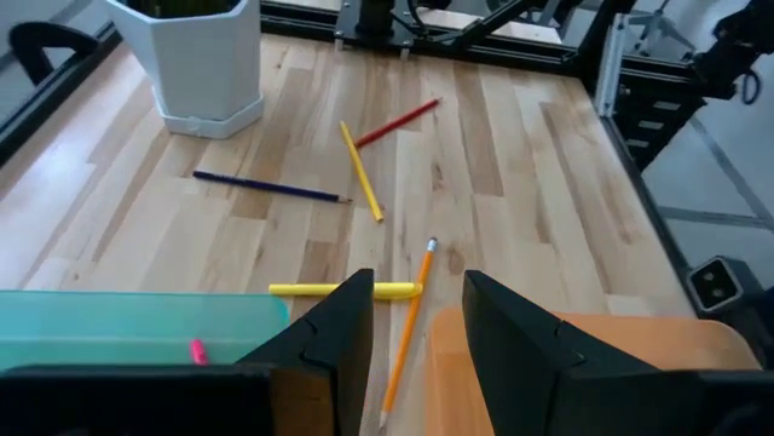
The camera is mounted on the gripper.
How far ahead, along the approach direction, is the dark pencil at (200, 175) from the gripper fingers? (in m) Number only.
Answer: 0.319
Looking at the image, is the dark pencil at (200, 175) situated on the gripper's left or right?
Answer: left
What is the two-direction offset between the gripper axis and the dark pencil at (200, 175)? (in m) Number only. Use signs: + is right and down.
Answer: [-0.218, 0.042]
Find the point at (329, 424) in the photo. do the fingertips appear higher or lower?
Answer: higher
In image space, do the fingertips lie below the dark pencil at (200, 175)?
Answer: yes
